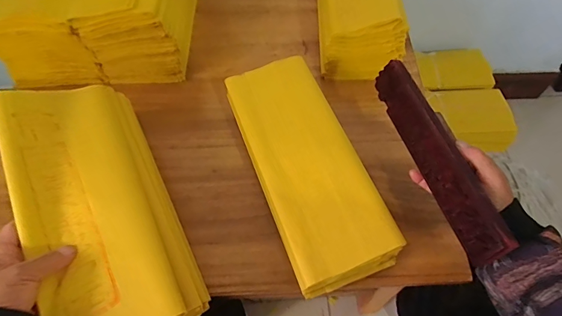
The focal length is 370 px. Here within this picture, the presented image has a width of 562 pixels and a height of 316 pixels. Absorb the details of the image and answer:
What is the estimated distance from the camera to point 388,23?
1.824ft

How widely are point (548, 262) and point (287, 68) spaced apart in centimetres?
40.1

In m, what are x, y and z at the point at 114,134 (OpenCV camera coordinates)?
(-0.190, -0.026, 0.446)

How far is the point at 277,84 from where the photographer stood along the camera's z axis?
538mm

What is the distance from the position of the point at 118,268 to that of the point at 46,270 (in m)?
0.06

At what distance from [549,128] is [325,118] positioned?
1.13 meters

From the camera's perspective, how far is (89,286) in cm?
36.0

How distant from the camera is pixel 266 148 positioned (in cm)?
49.4

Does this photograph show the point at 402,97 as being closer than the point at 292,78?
Yes

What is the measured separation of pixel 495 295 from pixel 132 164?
1.380 feet

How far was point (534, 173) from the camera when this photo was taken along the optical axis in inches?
39.30

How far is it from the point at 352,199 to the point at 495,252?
0.17 m

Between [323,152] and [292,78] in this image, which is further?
[292,78]

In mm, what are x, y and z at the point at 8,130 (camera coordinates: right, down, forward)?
(-289, -28, 425)

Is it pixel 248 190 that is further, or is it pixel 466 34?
pixel 466 34

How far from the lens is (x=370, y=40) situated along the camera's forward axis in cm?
58.0

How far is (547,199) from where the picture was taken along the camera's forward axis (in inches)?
38.30

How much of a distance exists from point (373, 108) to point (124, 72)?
1.318 ft

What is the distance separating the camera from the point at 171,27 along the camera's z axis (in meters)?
0.57

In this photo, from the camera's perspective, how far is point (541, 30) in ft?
3.28

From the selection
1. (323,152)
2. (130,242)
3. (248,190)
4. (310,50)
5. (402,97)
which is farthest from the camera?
(310,50)

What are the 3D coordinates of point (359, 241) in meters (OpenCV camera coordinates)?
(0.091, 0.097, 0.415)

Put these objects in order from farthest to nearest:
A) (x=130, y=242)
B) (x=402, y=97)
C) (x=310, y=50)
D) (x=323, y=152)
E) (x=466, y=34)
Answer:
(x=466, y=34) → (x=310, y=50) → (x=323, y=152) → (x=402, y=97) → (x=130, y=242)
